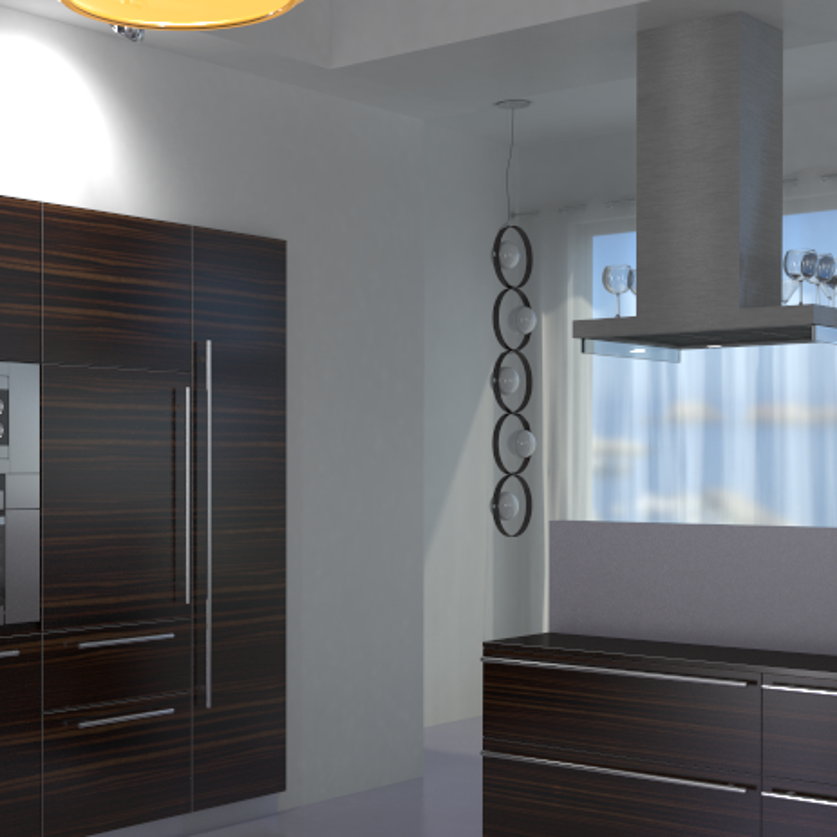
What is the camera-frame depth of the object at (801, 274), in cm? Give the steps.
Edges: (800, 249), (800, 305)
Real size across the line of sight ≈ 20.6 cm
Size in pixels = 305 − 249 = 56 px
Focal length ≈ 1600 px
Depth = focal length × real size / size in pixels = 1600 × 20.6 / 56 = 588.6 cm
